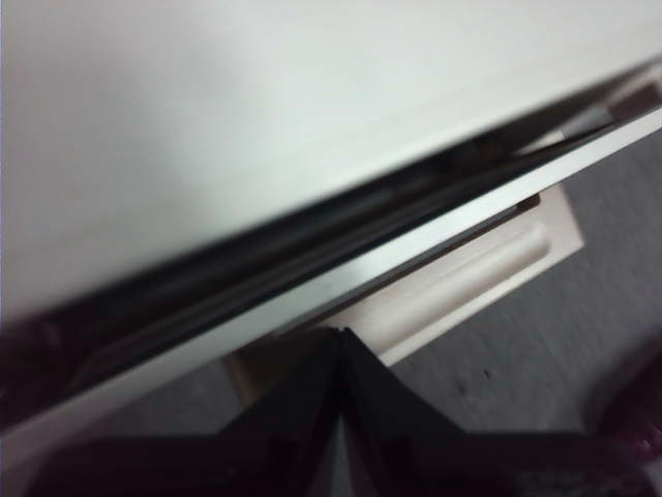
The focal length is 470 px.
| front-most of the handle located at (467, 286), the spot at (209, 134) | spot at (209, 134) |
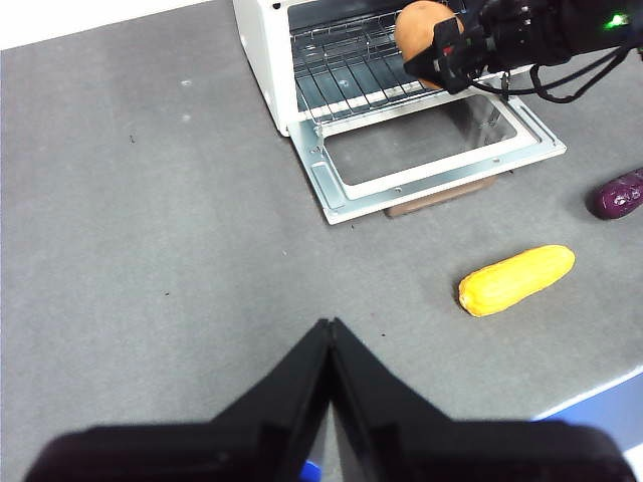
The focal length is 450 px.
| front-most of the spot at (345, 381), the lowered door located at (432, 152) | spot at (345, 381) |
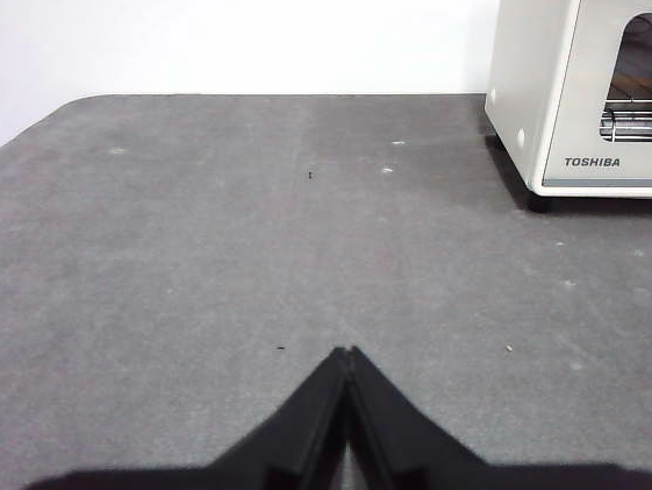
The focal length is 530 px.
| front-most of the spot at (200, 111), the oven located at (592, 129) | oven located at (592, 129) |
